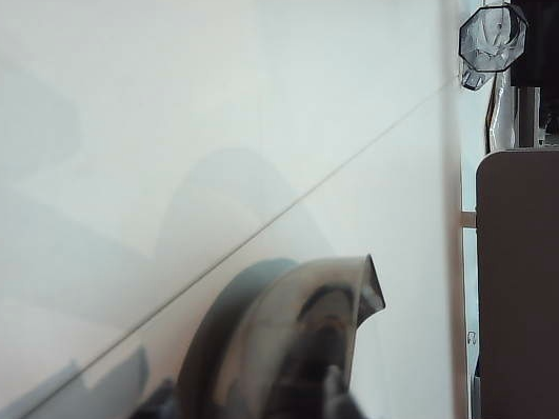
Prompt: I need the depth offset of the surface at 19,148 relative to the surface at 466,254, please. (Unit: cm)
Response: approx. -58.2 cm

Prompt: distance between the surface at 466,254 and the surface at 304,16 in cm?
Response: approx. 55.5 cm

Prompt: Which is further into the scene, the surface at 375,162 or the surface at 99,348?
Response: the surface at 375,162

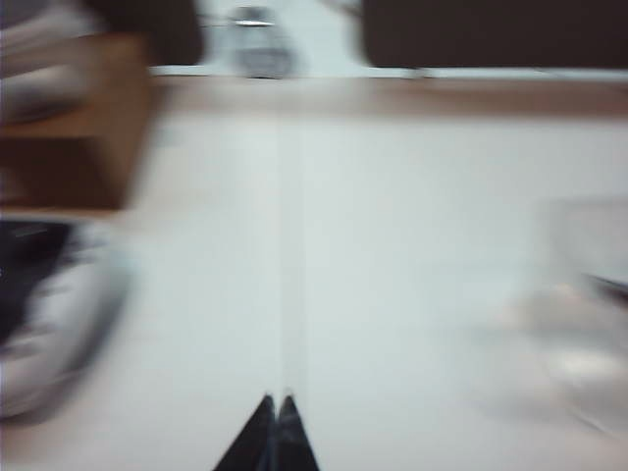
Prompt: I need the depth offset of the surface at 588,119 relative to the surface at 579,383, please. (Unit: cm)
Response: approx. 27.0 cm

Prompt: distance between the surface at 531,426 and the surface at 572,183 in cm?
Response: approx. 31.3 cm

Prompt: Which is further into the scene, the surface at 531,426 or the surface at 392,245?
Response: the surface at 392,245

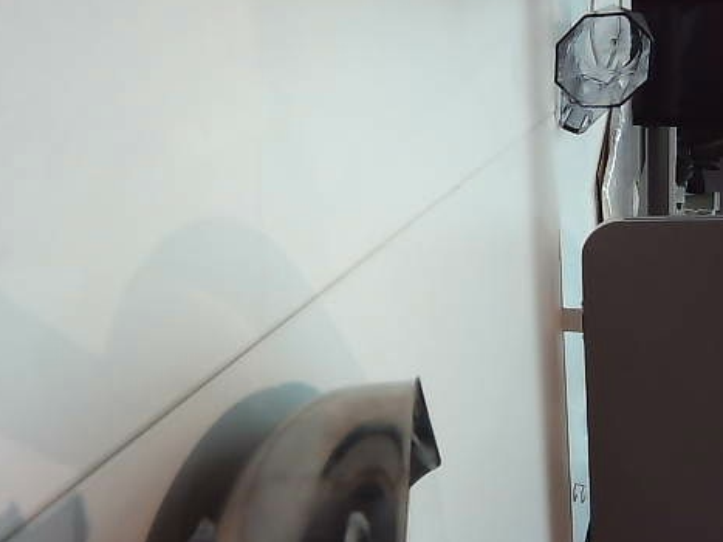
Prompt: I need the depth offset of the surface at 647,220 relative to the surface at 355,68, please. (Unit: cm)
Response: approx. 35.1 cm

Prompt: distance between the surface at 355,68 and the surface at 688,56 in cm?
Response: approx. 220.5 cm

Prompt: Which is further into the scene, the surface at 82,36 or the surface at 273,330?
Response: the surface at 273,330

